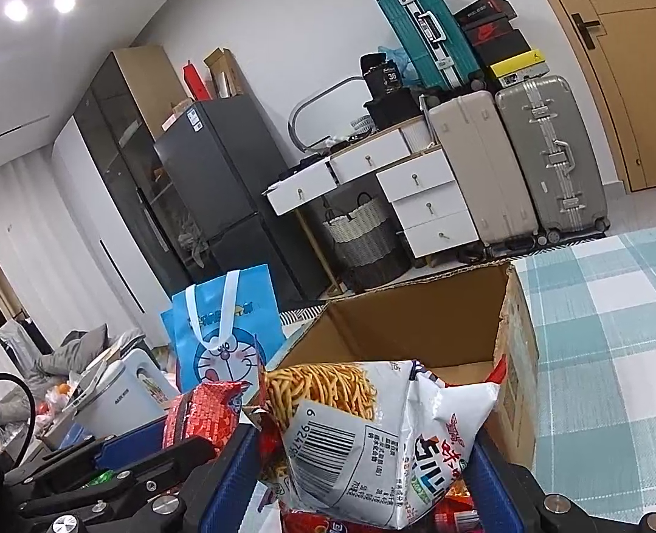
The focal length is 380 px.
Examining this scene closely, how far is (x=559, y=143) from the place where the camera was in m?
1.417

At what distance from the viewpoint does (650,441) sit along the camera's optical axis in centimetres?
16.8

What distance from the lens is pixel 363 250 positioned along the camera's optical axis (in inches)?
86.02

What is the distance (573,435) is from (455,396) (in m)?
0.213

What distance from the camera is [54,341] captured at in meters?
2.888

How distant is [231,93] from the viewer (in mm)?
2438

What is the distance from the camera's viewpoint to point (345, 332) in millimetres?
413

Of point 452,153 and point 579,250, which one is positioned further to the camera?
point 452,153

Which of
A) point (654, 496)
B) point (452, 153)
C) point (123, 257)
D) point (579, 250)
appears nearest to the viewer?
point (654, 496)

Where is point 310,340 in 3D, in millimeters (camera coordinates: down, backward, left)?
(75, -373, 17)

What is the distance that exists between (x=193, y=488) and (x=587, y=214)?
1.912 m

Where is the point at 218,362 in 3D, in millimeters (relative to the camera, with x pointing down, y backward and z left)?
(182, -696, 218)

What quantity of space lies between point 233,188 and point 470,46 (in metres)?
1.605

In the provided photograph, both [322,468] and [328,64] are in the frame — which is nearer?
[322,468]

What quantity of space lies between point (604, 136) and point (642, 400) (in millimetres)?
2195

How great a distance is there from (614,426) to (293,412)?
25.8cm

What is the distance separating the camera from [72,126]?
2.807m

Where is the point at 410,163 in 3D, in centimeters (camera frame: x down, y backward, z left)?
(-54.1, -184.7, -41.2)

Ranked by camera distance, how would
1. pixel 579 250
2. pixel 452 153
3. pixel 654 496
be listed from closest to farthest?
1. pixel 654 496
2. pixel 579 250
3. pixel 452 153

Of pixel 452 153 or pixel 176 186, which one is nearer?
pixel 452 153

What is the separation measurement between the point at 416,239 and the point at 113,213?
2696mm

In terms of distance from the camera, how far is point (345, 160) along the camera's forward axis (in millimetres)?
1986

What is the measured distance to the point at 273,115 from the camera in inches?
99.10
